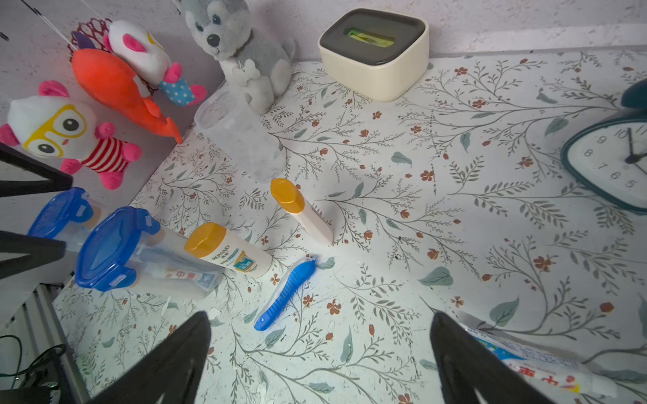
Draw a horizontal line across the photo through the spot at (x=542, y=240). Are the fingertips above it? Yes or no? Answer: no
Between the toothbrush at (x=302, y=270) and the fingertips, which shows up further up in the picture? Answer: the toothbrush at (x=302, y=270)
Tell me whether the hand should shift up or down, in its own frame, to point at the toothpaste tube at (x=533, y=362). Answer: down
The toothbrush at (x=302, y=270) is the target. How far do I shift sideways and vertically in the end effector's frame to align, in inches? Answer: left: 1.0in; down: 4.8in
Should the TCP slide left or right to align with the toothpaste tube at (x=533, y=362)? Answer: right
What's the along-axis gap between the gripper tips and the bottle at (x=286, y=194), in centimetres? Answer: 13.8cm
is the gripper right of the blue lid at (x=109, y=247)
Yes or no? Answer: yes
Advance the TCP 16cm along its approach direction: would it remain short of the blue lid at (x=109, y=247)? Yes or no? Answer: no
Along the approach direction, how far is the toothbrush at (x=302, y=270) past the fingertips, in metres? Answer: 0.161m
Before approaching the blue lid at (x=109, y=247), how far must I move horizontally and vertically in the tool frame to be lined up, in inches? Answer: left: 9.0in; down: 2.5in
